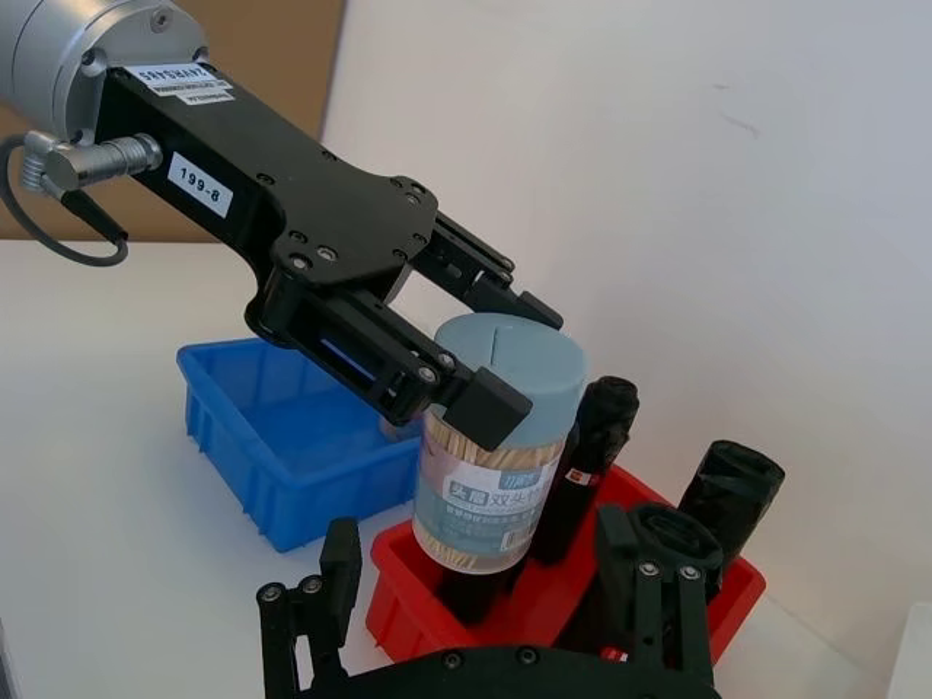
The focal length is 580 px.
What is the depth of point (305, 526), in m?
0.385
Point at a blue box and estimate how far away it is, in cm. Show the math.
Location: (296, 444)
Edges: (234, 341), (363, 518)
Apparent size = sqrt((363 - 234)^2 + (518 - 341)^2) = 219 px
Actual size ≈ 17.9 cm
Depth = focal length * actual size / apparent size = 580 * 17.9 / 219 = 47.4 cm
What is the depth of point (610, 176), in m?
0.558
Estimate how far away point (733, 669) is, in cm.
41.9
